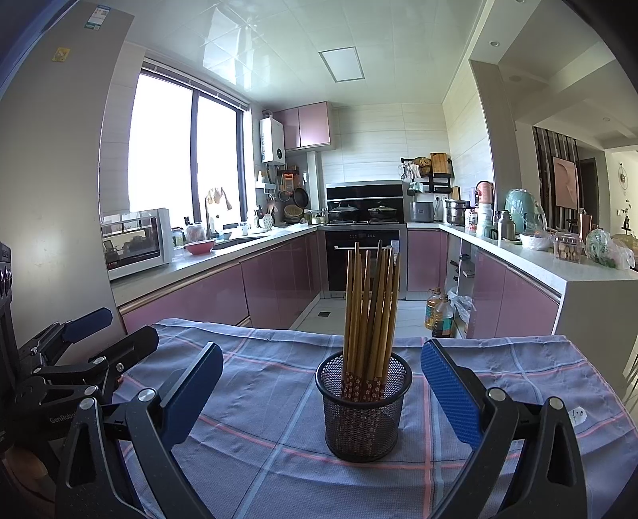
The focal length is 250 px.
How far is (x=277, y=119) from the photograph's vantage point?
2537 millimetres

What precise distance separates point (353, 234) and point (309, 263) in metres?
0.523

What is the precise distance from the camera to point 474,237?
1.143 metres

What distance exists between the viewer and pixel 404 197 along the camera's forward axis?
8.543ft

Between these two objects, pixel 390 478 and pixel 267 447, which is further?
pixel 267 447

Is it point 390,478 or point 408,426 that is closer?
point 390,478

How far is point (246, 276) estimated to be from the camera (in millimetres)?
1301

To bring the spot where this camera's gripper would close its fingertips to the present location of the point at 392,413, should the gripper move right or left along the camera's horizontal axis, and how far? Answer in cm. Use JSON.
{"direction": "right", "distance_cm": 6.2}

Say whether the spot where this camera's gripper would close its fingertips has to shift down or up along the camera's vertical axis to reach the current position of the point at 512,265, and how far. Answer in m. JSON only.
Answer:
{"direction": "up", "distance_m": 0.076}

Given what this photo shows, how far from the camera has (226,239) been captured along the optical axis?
1819 mm

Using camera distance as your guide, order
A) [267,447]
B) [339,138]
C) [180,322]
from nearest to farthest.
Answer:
[267,447] < [180,322] < [339,138]

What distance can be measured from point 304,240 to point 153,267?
4.977 ft

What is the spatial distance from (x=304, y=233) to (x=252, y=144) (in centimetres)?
115.6

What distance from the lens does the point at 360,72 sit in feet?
5.500

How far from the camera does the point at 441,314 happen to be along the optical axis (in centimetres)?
166.3

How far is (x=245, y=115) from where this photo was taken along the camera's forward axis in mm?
2141

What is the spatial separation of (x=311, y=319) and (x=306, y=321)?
5.4cm

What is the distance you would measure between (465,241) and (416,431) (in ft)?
5.317

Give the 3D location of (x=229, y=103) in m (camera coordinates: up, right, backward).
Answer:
(1.700, -0.901, -1.848)

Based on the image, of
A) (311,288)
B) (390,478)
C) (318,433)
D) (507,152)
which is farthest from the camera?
(311,288)

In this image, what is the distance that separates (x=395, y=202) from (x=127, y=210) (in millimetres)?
2512

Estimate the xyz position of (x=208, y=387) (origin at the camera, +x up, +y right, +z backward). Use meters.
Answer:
(-0.048, -0.048, -0.090)

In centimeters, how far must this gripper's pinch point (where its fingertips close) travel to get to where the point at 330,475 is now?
17.1

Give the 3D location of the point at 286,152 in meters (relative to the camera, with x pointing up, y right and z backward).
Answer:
(1.507, -0.420, -2.703)

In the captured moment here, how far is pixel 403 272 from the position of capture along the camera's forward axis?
2393mm

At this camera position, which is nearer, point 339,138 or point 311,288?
point 311,288

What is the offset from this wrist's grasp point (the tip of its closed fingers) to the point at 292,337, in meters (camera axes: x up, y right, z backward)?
(-0.080, -0.054, -0.321)
